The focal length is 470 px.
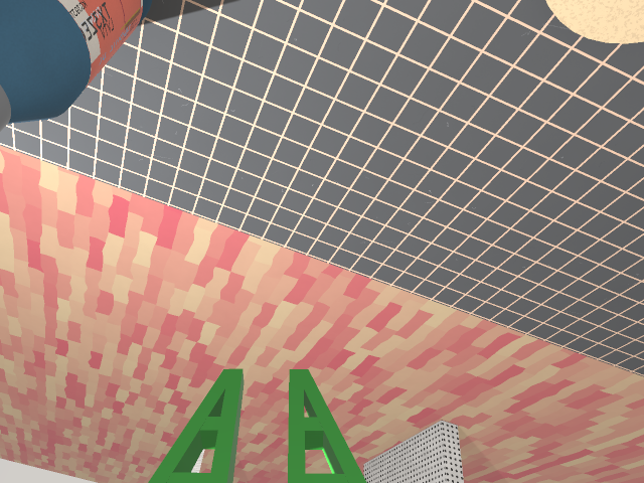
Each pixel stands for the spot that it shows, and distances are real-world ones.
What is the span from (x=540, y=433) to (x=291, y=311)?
51.35 inches

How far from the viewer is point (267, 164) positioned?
30.0 centimetres

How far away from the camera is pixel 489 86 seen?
9.93 inches

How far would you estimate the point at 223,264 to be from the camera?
1490 millimetres

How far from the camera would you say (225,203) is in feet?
1.074

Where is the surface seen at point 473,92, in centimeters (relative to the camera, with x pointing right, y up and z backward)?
(7.8, 7.8, -25.5)

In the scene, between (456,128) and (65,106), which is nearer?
(65,106)

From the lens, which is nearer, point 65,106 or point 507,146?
point 65,106

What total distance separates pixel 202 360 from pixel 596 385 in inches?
59.36

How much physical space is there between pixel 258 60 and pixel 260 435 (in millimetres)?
2543

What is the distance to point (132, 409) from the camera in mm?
2435

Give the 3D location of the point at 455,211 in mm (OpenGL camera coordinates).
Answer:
(86, 19, -316)

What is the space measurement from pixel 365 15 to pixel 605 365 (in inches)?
72.28

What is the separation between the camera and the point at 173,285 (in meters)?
1.598

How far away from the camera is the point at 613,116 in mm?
260

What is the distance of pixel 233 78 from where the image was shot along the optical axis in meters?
0.258

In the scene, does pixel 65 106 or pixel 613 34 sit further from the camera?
pixel 613 34

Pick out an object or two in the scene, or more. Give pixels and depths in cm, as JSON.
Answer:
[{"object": "bottle", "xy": [6, 64], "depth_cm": 14.5}]
